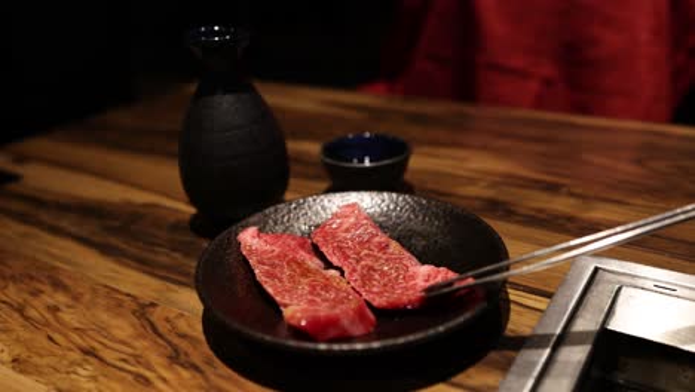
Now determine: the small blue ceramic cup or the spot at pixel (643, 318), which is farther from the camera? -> The small blue ceramic cup
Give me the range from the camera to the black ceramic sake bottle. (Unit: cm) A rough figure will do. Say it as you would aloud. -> Seventy centimetres
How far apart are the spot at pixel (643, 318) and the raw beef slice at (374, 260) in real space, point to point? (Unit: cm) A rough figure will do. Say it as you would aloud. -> Sixteen centimetres
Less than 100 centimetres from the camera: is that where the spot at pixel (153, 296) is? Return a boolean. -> True
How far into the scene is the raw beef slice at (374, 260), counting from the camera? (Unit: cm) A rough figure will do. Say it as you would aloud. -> Sixty-two centimetres
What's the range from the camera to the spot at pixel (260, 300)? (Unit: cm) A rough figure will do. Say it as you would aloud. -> Sixty centimetres
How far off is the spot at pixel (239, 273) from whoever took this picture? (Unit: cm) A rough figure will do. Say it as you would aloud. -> Sixty-two centimetres
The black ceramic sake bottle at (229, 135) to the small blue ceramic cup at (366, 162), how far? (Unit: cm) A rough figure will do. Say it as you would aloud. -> Thirteen centimetres
